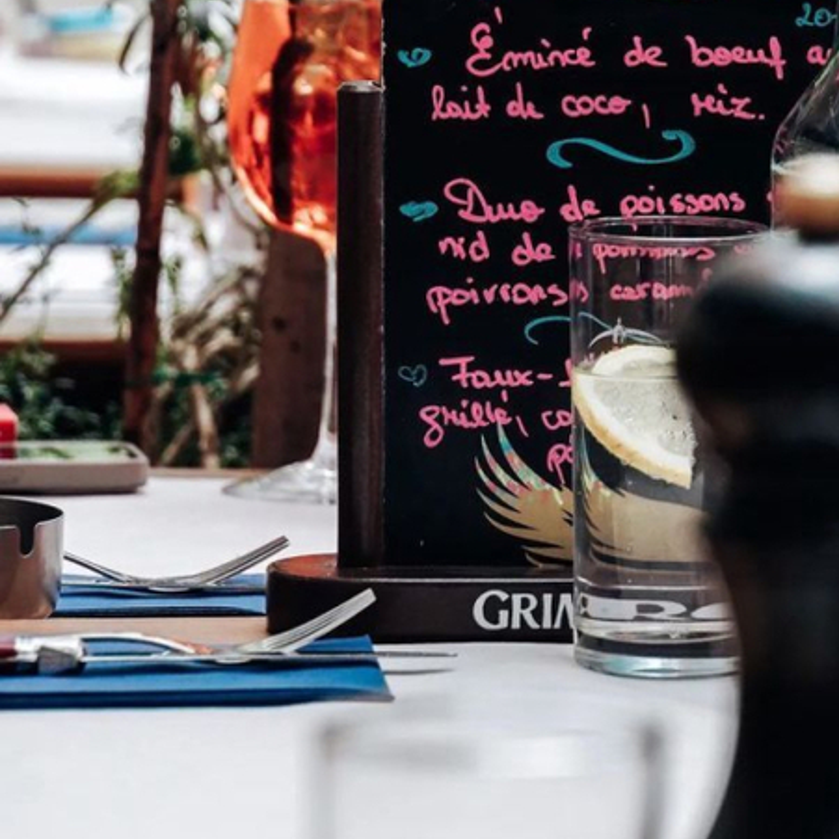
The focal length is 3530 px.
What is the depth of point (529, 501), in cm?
114.9
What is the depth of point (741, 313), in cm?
72.8
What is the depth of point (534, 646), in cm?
111.2
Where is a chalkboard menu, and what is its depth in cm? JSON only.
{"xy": [551, 147], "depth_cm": 116.2}
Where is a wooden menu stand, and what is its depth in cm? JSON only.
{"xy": [369, 458], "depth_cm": 114.5}
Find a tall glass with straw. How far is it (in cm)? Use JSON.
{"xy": [300, 110], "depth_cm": 144.5}
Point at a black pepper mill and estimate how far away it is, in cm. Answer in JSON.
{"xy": [819, 542], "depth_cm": 73.3}
